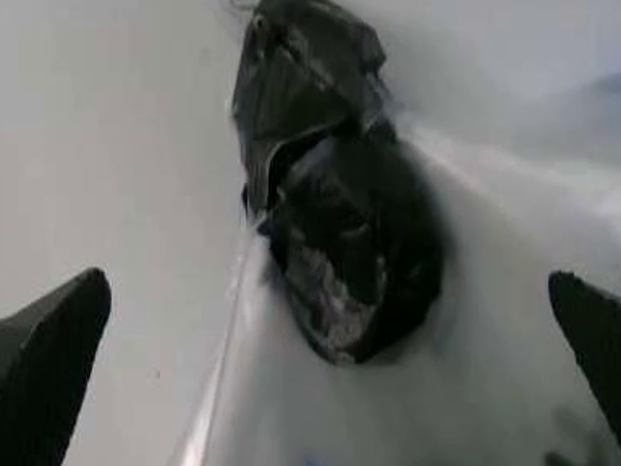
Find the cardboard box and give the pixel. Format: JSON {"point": null}
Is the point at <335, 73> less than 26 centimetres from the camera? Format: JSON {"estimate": true}
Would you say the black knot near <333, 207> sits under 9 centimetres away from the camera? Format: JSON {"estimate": false}
